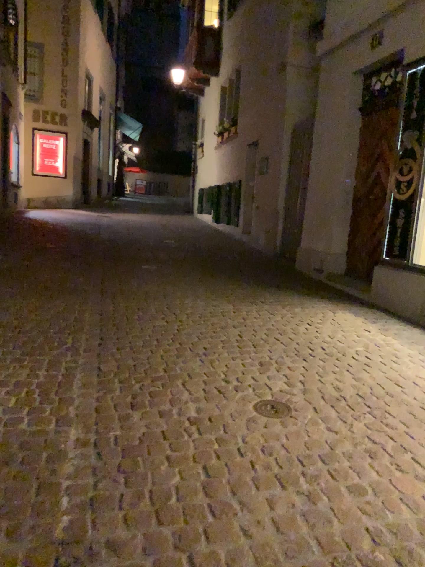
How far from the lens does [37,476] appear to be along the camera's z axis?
1809 mm

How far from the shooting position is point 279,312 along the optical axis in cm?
420

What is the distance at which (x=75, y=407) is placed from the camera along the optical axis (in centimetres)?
236

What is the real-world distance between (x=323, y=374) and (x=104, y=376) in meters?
1.33

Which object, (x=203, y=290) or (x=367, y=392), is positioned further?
(x=203, y=290)

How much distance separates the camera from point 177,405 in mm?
2445

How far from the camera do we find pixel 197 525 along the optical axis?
161 centimetres

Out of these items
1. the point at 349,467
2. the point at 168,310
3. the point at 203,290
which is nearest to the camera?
the point at 349,467

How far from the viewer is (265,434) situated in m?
2.19

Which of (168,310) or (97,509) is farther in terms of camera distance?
(168,310)

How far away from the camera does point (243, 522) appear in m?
1.63

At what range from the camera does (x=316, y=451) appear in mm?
2062

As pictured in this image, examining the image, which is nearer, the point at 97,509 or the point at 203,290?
the point at 97,509

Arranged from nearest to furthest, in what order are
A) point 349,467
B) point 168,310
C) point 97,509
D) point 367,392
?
1. point 97,509
2. point 349,467
3. point 367,392
4. point 168,310

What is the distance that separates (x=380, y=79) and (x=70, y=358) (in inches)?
160

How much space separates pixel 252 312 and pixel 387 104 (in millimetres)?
2517

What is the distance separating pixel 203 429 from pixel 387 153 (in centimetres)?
358

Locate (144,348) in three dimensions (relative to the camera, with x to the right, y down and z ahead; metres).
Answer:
(-0.47, 0.49, 3.23)

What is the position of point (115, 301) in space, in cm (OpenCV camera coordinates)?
(-89, 22, 430)

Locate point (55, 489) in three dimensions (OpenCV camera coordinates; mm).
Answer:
(-584, 792, 1747)

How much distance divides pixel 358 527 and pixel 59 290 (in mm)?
3561

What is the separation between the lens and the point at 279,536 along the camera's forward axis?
1575 mm

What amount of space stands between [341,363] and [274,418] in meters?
0.95
